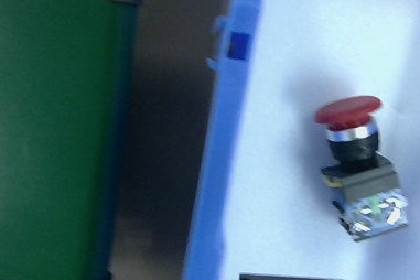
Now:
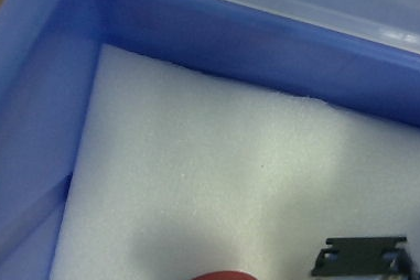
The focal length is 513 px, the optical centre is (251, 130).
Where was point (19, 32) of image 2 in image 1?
out of view
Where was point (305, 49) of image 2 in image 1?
out of view
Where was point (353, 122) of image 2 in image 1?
out of view
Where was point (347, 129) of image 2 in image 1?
out of view
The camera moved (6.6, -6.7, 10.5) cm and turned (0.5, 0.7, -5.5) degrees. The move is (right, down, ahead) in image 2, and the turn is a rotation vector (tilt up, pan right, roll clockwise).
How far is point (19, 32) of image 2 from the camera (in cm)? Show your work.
Match in image 1: out of view, so can't triangulate
Depth by eye: about 12.7 cm
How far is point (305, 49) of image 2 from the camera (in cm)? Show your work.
Match in image 1: out of view, so can't triangulate
Depth by eye: about 17.0 cm
